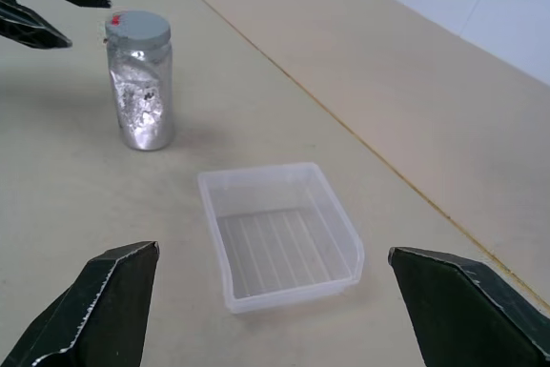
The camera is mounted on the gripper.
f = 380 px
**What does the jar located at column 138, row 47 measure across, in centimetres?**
4.9 cm

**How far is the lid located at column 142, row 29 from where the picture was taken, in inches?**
11.4 in

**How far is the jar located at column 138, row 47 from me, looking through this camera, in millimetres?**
287 mm

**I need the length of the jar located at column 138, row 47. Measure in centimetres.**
11.6 cm

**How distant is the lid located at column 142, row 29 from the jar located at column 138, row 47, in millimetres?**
16 mm

